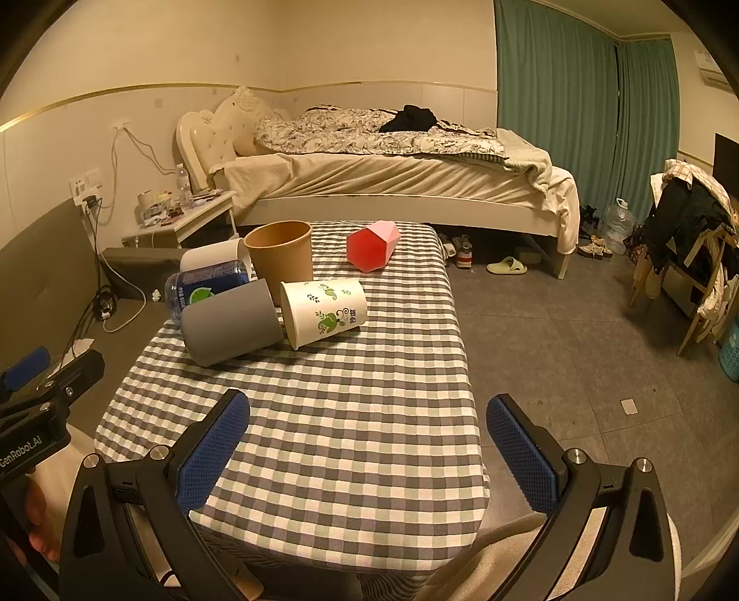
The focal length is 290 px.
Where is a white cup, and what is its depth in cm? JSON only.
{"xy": [319, 309], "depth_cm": 27.1}
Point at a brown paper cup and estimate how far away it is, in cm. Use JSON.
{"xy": [281, 249], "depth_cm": 31.0}
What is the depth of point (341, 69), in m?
1.96
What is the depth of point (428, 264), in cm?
43.9
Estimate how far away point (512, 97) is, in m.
1.92
